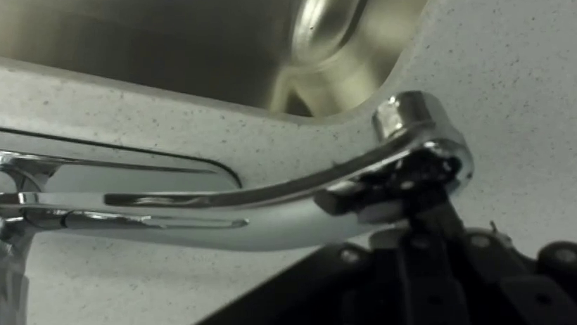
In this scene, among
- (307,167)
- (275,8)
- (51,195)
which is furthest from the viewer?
(275,8)

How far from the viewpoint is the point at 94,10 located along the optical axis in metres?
0.38

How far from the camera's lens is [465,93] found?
0.994 ft

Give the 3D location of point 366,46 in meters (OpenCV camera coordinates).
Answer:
(0.056, -0.083, 0.366)

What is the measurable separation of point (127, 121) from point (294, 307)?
0.20 metres

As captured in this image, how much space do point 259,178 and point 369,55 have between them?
11.9cm

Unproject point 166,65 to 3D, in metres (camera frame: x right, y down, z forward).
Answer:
(-0.088, -0.071, 0.381)

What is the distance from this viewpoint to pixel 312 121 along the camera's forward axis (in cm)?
30.4

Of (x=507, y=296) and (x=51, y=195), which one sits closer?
(x=507, y=296)

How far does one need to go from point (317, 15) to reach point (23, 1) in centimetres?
20.3

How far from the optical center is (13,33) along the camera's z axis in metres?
0.35

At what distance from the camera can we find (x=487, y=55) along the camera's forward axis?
0.29m

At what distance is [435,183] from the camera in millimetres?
146

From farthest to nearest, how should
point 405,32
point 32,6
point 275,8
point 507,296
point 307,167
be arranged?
point 275,8 → point 32,6 → point 307,167 → point 405,32 → point 507,296

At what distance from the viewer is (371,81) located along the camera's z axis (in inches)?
12.63

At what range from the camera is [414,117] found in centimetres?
14.6

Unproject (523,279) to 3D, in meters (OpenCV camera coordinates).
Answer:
(0.047, 0.024, 0.101)

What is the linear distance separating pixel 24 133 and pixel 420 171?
218 millimetres

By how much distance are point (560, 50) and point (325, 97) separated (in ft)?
0.48

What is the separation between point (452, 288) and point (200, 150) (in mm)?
217

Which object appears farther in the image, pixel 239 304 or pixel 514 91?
pixel 514 91

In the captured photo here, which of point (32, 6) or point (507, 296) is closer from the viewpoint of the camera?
point (507, 296)

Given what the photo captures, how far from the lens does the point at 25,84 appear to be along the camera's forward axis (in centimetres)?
25.9
